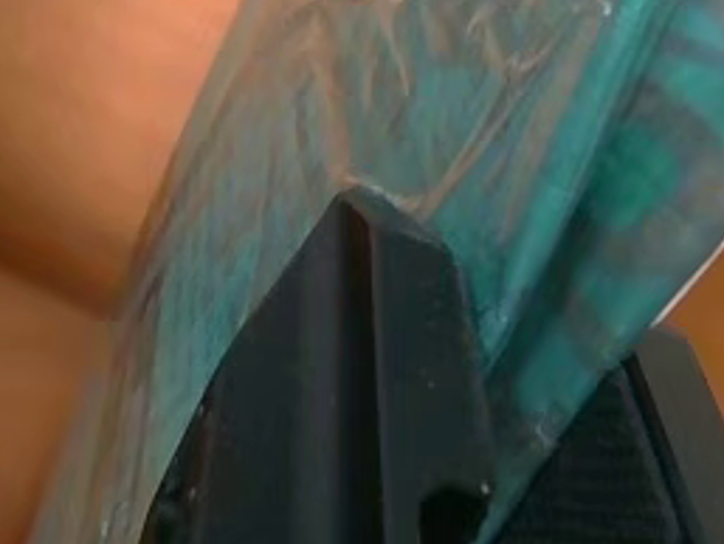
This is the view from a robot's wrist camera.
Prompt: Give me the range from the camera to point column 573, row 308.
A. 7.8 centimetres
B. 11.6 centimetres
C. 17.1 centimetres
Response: A

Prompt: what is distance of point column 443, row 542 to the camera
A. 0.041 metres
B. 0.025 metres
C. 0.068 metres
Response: C

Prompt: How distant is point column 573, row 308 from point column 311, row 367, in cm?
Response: 2.0 centimetres

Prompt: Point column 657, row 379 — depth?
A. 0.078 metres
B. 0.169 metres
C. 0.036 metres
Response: A

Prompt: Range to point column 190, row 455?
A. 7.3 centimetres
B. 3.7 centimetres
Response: A

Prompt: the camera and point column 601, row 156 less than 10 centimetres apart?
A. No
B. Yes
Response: B

